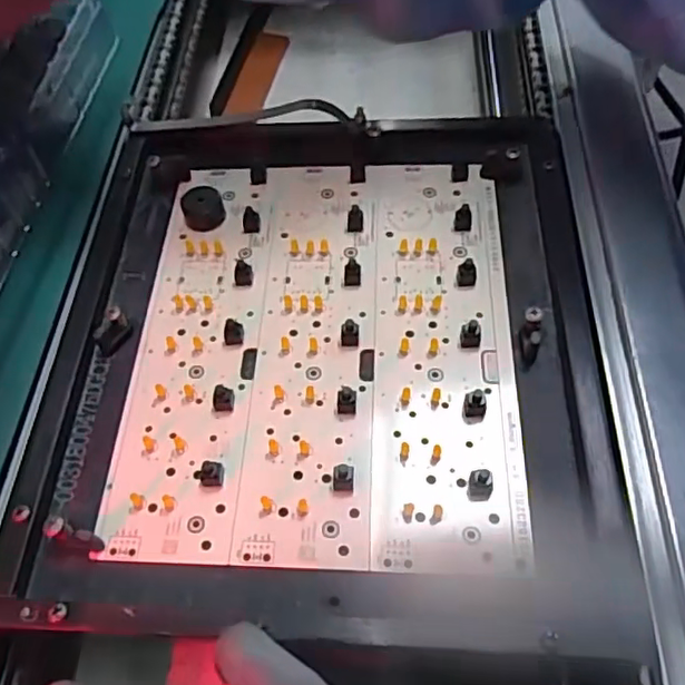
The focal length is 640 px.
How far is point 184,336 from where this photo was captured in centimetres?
29.8

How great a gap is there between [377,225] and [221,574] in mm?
188

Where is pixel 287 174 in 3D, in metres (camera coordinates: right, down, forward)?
(-0.030, -0.091, 0.354)

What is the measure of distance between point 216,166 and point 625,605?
0.290 m

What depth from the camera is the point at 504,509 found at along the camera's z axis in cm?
24.6

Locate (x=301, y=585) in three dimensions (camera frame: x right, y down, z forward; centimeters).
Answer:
(-1.5, 9.1, 23.3)

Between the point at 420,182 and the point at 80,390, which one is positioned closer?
the point at 80,390

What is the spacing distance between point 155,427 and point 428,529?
12.4 centimetres

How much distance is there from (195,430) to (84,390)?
0.189 feet

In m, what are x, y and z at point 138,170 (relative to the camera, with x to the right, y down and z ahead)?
(-0.111, -0.092, 0.350)

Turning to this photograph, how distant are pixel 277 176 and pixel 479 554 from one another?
222 mm

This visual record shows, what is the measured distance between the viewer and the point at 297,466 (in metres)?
0.259

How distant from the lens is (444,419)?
10.56 inches

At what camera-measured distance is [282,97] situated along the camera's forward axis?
22.12 inches

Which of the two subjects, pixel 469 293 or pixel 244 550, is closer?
pixel 244 550

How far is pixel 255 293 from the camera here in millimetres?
310

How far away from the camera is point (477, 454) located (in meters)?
0.258

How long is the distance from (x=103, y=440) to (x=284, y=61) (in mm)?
395

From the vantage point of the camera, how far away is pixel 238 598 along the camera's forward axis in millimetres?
231

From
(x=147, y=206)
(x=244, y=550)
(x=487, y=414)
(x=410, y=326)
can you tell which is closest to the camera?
(x=244, y=550)

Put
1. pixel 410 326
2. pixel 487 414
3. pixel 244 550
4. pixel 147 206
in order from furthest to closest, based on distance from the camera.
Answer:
pixel 147 206, pixel 410 326, pixel 487 414, pixel 244 550

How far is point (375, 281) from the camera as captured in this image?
0.312 metres
